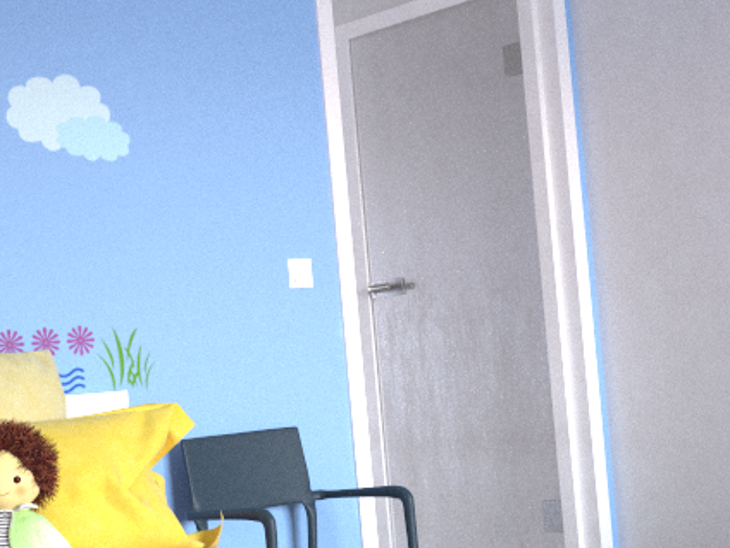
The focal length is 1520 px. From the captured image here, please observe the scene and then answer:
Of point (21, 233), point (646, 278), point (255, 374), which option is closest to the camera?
point (21, 233)

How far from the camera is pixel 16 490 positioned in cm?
270

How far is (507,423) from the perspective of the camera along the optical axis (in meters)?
5.12

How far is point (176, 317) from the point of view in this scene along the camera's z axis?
12.9ft

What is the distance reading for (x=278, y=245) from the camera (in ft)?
13.7

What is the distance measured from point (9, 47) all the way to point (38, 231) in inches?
17.8

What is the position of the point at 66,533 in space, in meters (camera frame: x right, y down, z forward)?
(-0.56, 0.49, 2.84)

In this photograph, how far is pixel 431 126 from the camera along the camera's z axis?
5346 mm

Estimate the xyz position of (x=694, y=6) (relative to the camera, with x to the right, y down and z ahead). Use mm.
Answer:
(988, -802, 4657)

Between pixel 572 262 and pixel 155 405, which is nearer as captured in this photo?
pixel 155 405

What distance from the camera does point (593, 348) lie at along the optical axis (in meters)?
4.93

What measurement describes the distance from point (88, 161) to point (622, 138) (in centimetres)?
185

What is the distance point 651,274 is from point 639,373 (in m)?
0.31

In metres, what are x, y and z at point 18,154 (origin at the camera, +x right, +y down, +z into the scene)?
(-0.84, -0.29, 3.69)

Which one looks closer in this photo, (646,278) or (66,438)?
(66,438)

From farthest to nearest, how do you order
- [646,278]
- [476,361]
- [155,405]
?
1. [476,361]
2. [646,278]
3. [155,405]

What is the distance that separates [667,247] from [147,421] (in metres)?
2.15

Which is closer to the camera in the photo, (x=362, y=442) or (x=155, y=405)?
(x=155, y=405)

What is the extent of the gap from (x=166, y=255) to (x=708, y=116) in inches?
68.6

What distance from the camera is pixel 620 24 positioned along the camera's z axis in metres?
4.88

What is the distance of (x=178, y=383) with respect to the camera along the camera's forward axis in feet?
12.8

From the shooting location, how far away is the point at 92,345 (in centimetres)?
377

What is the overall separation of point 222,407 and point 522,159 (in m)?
1.56
